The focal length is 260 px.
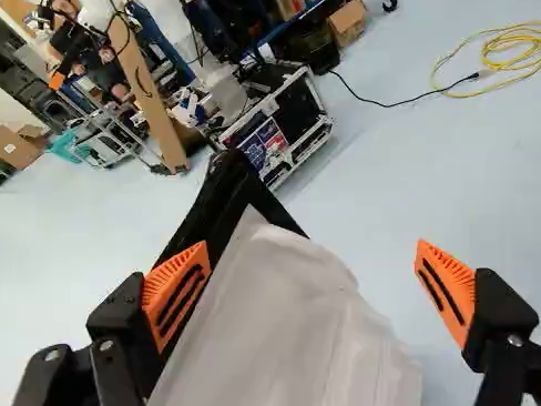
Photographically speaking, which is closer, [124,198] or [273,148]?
[273,148]

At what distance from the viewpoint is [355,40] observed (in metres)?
2.086

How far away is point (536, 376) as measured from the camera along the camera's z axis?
89 millimetres

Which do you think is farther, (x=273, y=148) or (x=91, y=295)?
(x=91, y=295)

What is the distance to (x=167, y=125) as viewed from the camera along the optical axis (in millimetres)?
1936

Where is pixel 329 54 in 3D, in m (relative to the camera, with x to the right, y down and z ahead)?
(0.453, -1.141, 1.937)

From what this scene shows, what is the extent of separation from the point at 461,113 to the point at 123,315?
4.760 feet

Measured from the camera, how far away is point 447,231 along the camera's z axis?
84.9cm

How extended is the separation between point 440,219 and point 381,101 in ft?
2.849

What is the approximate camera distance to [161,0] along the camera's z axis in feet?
3.231

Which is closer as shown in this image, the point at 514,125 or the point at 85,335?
the point at 514,125

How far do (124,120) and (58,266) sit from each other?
1337 mm

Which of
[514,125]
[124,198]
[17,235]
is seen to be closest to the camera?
[514,125]

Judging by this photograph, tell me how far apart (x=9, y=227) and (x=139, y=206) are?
2.385 metres

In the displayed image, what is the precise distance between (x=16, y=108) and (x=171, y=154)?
4.994 meters

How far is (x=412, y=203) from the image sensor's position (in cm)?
97.6

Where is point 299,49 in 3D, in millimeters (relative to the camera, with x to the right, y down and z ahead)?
(225, -1182, 1966)

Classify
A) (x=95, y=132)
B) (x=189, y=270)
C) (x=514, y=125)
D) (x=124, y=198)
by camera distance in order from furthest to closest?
(x=95, y=132)
(x=124, y=198)
(x=514, y=125)
(x=189, y=270)

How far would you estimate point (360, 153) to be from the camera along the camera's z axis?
1.288 meters

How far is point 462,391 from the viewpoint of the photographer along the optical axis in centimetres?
59.6

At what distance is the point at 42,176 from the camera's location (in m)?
4.203

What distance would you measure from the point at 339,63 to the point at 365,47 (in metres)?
0.242

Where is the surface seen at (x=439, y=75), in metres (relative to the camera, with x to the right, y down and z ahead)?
(0.949, -0.718, 1.329)
